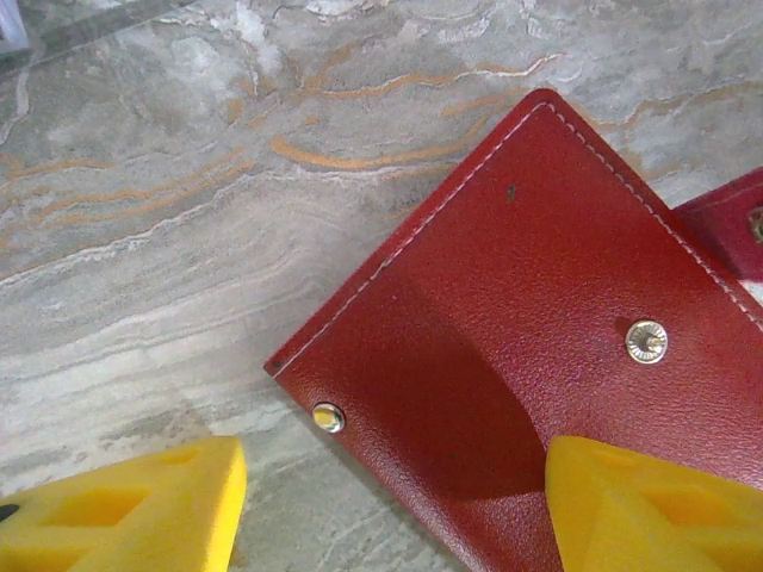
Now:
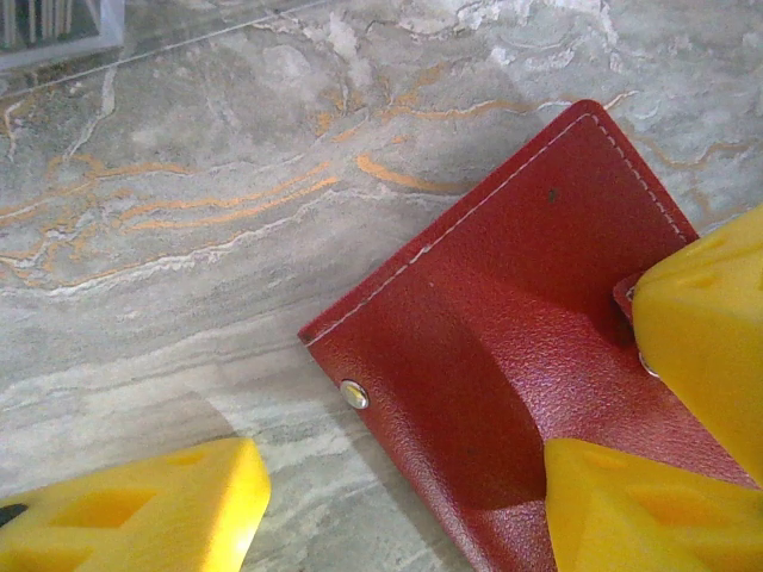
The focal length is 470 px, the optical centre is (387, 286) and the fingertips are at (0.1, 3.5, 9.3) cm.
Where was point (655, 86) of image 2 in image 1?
[577, 48]
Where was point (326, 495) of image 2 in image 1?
[256, 471]
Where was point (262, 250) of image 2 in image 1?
[181, 237]
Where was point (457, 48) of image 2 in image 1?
[366, 26]
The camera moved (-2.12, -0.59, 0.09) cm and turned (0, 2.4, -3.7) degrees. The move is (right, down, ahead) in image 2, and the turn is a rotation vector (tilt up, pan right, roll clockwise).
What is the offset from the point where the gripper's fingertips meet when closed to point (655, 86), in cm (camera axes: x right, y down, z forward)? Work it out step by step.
In image 1: (577, 48)
Lens distortion: small
Without the rotation = (577, 48) rotated by (0, -2.4, 3.7) degrees = (569, 64)
Shift in x = 569 − 655 = -86 px
Pixels from centre = 569 − 387 = 182 px
Depth = (focal length × move right − pixels from centre × move ahead) ÷ shift = (470 × (-2.12) − 182 × 0.09) ÷ (-86) = (-996.4 − 16.38) ÷ (-86) = -1012.78 ÷ (-86) = 11.8 cm
Right of the camera ≈ 6.9 cm
Down from the camera ≈ -5.1 cm
Offset = (right, down, depth) − fingertips = (6.9, -5.1, 11.8) − (0.1, 3.5, 9.3) = (6.8, -8.6, 2.5) cm
Between the fingers? no
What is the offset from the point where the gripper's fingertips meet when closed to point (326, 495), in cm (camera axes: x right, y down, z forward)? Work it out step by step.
In image 1: (256, 471)
Lens distortion: small
Without the rotation = (256, 471) rotated by (0, -2.4, 3.7) degrees = (223, 464)
Shift in x = 223 − 326 = -103 px
Pixels from centre = 223 − 387 = -164 px
Depth = (focal length × move right − pixels from centre × move ahead) ÷ shift = (470 × (-2.12) − (-164) × 0.09) ÷ (-103) = (-996.4 − (-14.76)) ÷ (-103) = -981.64 ÷ (-103) = 9.5 cm
Right of the camera = (x − centre x) × depth ÷ focal length = (326 − 387) × 9.5 ÷ 470 = -1.2 cm
Down from the camera = (y − centre y) × depth ÷ focal length = (495 − 286) × 9.5 ÷ 470 = 4.2 cm
Offset = (right, down, depth) − fingertips = (-1.2, 4.2, 9.5) − (0.1, 3.5, 9.3) = (-1.3, 0.7, 0.2) cm
Between the fingers? yes
